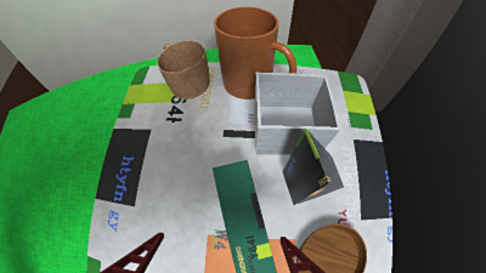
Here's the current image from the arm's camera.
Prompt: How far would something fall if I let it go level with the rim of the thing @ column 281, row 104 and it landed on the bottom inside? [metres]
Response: 0.067 meters.

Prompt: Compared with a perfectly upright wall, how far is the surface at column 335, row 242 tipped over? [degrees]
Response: 90 deg.

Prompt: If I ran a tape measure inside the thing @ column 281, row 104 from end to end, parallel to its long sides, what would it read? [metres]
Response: 0.082 meters.

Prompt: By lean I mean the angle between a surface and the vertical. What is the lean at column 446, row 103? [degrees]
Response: 0 deg.

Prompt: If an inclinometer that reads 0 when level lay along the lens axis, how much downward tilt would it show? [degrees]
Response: 63 deg.

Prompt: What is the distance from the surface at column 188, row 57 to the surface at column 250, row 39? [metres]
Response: 0.145 meters.

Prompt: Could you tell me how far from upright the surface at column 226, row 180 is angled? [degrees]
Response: 90 deg.

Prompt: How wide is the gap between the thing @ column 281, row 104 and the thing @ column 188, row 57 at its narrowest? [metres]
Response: 0.078 meters.

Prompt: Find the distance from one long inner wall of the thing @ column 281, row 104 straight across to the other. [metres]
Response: 0.070 meters.

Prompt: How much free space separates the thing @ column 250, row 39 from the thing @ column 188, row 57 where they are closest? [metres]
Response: 0.018 meters.

